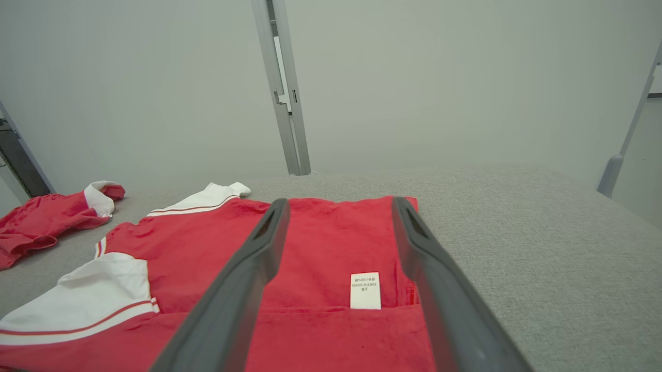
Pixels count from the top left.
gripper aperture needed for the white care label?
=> Somewhere near 2.5 centimeters.
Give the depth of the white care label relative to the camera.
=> Its depth is about 22.4 centimeters.
